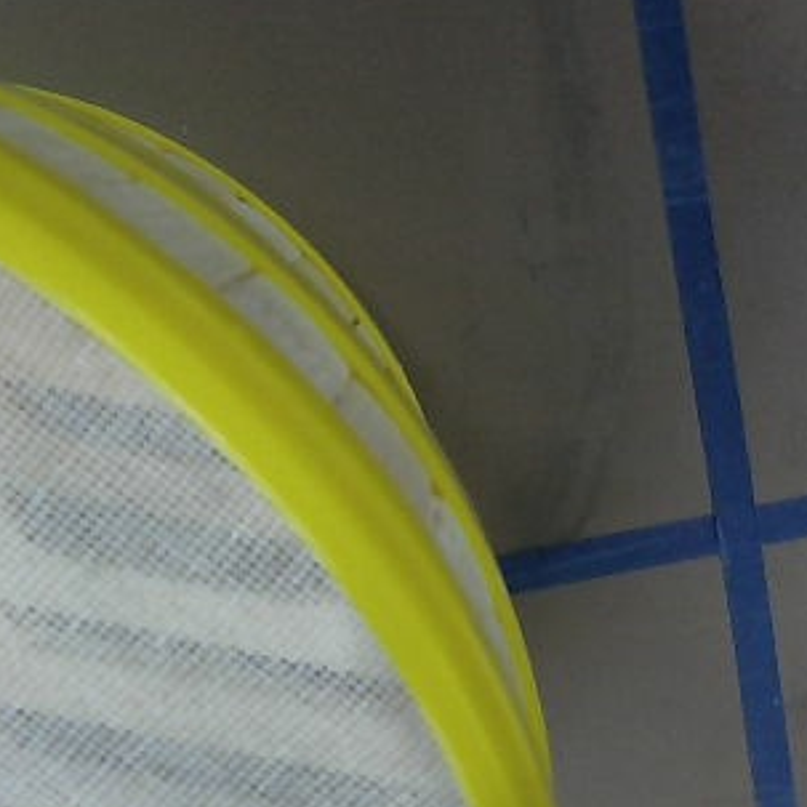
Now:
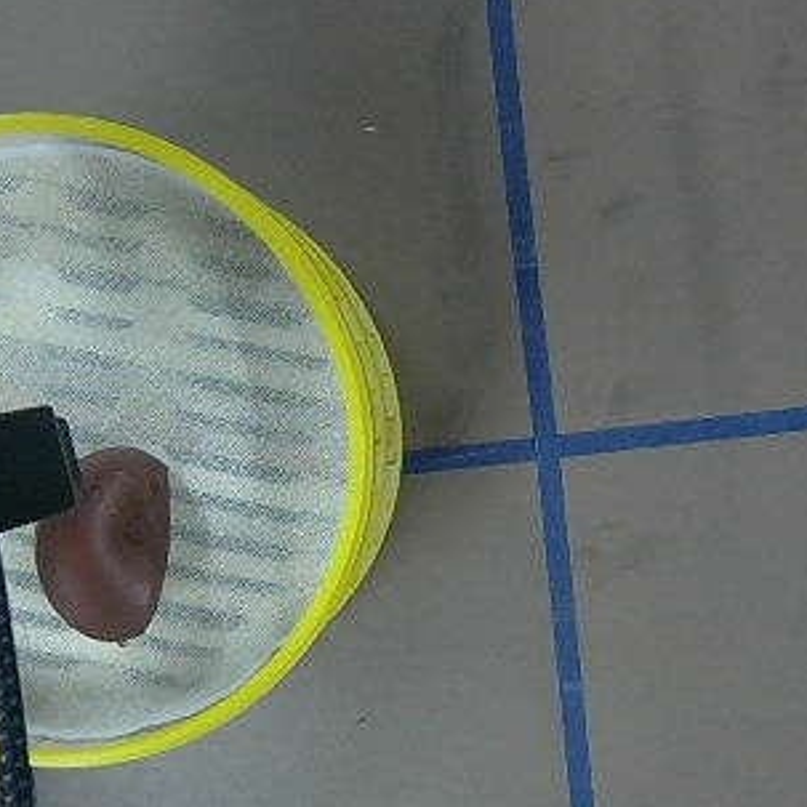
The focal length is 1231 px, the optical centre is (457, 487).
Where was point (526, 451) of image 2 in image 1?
[700, 539]
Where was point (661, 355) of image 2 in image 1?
out of view
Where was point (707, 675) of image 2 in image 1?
out of view
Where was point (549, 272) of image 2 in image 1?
[732, 209]
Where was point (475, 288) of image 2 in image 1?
[593, 251]
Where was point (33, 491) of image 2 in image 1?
moved
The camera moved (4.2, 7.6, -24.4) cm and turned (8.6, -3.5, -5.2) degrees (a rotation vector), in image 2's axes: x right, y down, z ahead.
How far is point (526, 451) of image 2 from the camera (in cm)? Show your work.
Same point in image 1: (700, 539)
Lens distortion: small
With the camera's turn undone = (700, 539) rotated by (-8.6, 3.5, 5.2) degrees = (770, 755)
Parallax in y = 755 - 451 = 304 px
Pixels from centre = 755 - 487 = 268 px
Depth = (focal length * move down - pixels from centre * move ahead) / parallax = (1231 * 7.6 - 268 * (-24.4)) / 304 = (9355.6 - (-6539.2)) / 304 = 15894.8 / 304 = 52.3 cm
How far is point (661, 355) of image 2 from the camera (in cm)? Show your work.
Same point in image 1: out of view, so can't triangulate
Estimated depth ≈ 51.8 cm
